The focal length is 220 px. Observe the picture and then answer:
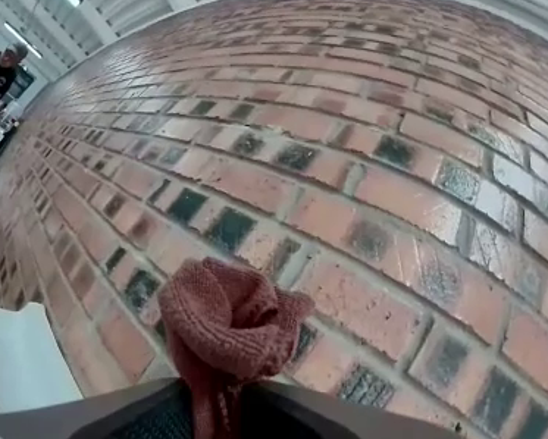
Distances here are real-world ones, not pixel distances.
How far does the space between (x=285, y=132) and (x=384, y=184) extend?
0.145 meters

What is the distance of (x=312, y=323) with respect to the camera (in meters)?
0.182

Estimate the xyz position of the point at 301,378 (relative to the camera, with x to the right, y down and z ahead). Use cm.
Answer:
(2.9, 13.1, 15.9)

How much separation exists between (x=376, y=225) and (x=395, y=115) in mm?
181

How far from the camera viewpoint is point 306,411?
0.192 ft

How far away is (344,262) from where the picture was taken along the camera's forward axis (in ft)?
0.679

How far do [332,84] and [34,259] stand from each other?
2.244 ft

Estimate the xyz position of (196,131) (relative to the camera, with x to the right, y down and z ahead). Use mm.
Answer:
(-125, -154, 361)

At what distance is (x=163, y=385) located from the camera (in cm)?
6.5

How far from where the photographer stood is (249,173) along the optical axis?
284 millimetres

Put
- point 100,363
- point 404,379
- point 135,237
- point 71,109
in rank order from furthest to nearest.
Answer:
point 71,109
point 135,237
point 100,363
point 404,379

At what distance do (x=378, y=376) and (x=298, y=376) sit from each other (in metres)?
0.067

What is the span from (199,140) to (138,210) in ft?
0.485

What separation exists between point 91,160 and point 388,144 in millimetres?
585

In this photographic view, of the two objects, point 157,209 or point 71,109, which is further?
point 71,109

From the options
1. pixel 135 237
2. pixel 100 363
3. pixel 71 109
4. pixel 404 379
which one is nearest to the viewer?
pixel 404 379

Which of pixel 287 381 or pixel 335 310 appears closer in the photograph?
pixel 287 381

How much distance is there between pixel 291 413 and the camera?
5.8 centimetres

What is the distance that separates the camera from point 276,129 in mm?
318

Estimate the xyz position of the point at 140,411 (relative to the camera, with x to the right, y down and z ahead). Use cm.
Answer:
(-4.0, 6.0, 4.4)

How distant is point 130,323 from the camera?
0.206 meters

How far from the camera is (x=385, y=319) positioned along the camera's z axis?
0.175 m

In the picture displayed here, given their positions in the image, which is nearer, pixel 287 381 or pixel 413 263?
pixel 287 381
